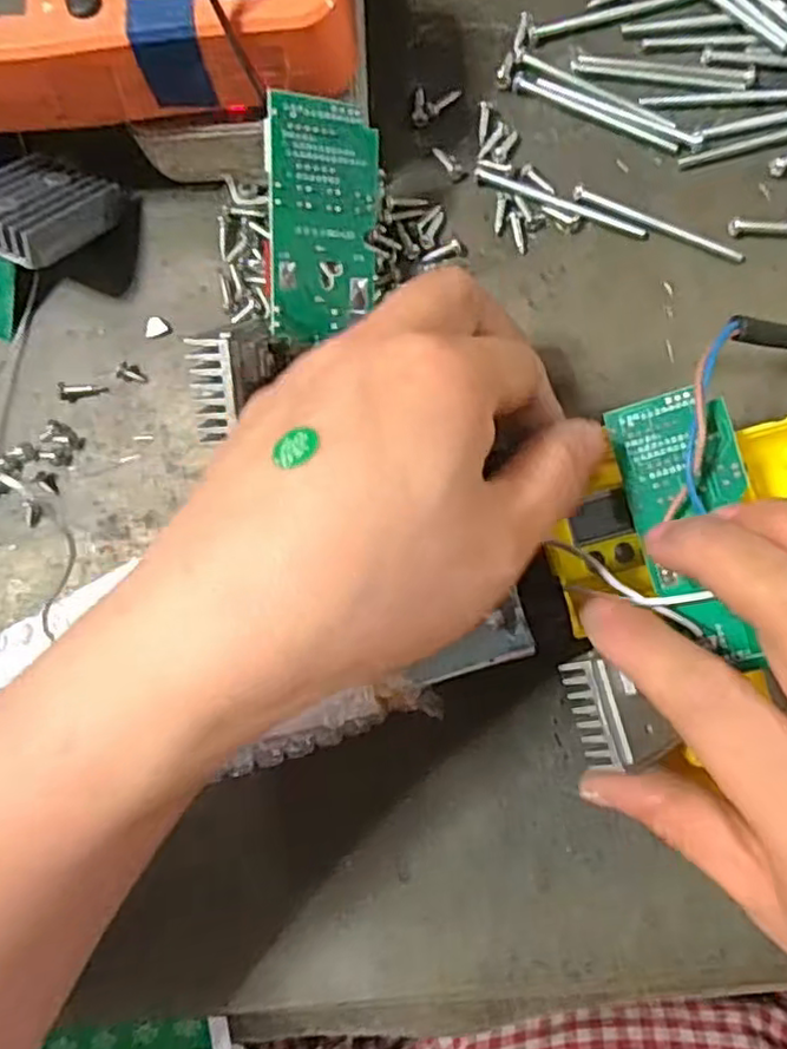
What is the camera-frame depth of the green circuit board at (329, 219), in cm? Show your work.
Edges: (302, 93), (309, 347)
True span across the line of sight ≈ 7.7 cm
Span in pixels = √((309 - 302)² + (347 - 93)²) = 254 px
Focal length ≈ 740 px
Depth = focal length · true span / span in pixels = 740 · 7.7 / 254 = 22.4 cm
